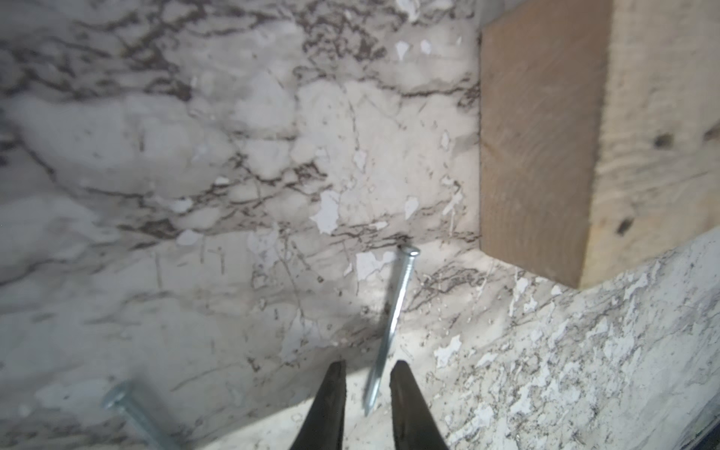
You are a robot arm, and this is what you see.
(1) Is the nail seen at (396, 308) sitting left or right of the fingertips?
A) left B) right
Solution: B
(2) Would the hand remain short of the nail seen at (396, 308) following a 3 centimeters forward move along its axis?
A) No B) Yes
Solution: A
